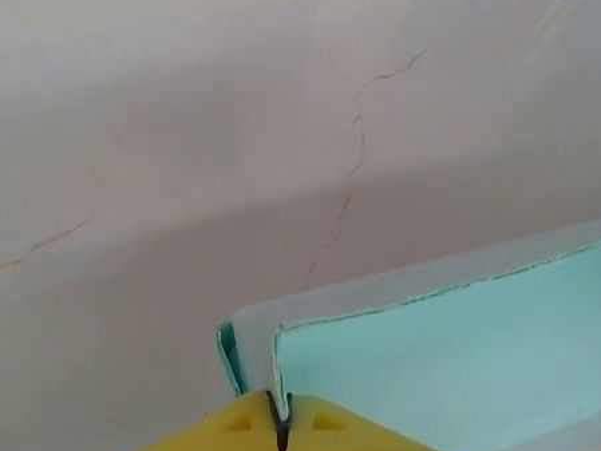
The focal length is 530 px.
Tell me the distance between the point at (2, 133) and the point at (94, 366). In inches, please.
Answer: 5.1 in
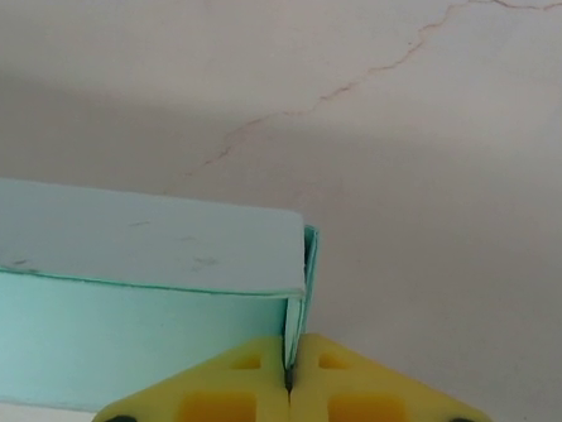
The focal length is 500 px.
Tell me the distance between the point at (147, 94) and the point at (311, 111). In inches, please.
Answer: 3.0 in
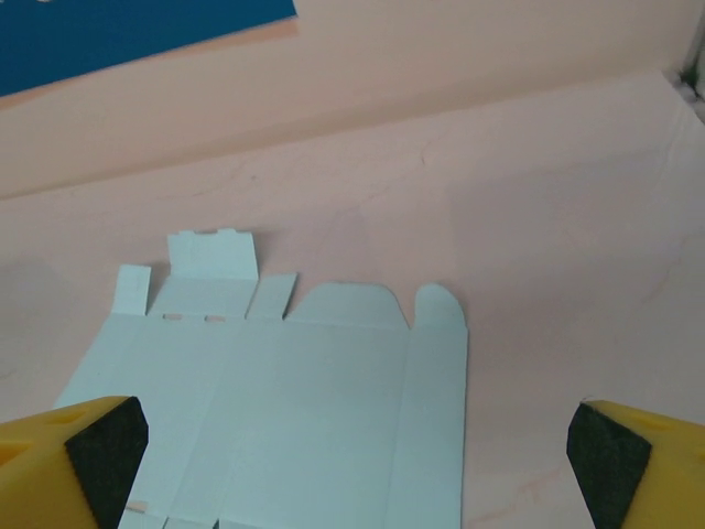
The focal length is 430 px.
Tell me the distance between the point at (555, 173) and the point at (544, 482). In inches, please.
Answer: 10.1 in
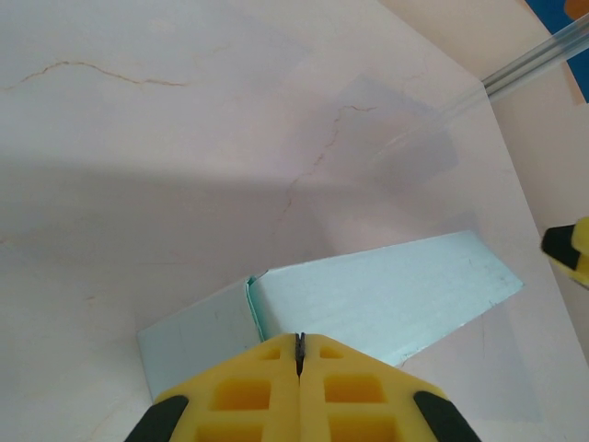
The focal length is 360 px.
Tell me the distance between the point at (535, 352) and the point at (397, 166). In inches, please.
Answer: 11.7 in
